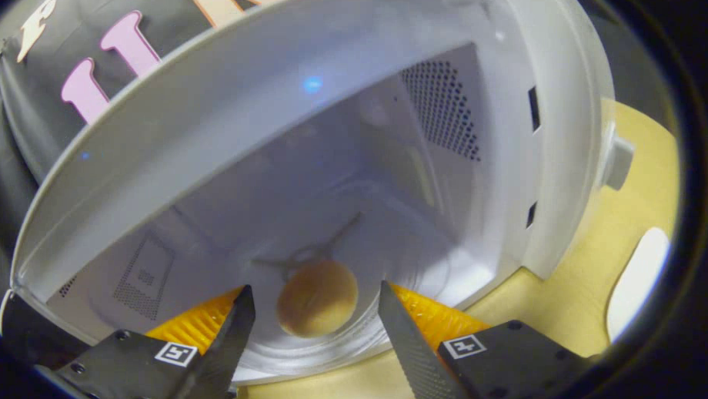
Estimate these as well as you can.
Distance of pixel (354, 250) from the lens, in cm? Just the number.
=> 23.7
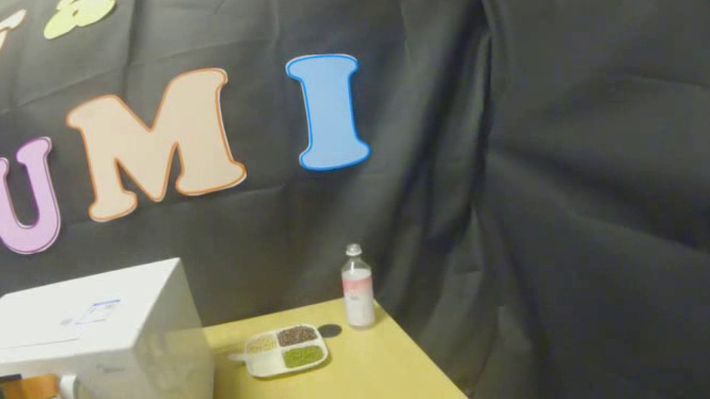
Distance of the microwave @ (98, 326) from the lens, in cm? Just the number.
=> 27.2
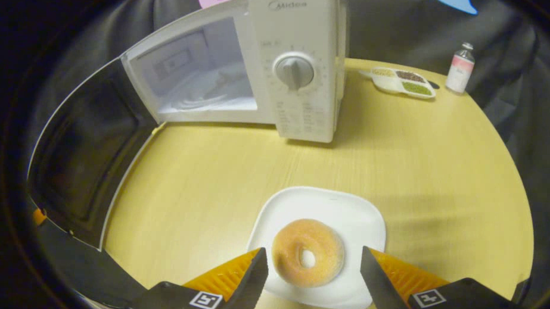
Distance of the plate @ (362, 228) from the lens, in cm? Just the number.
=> 17.1
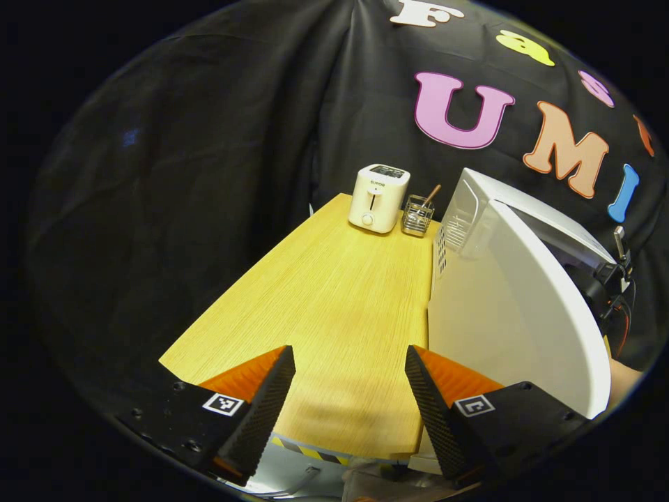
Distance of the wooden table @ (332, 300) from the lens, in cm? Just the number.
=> 36.1
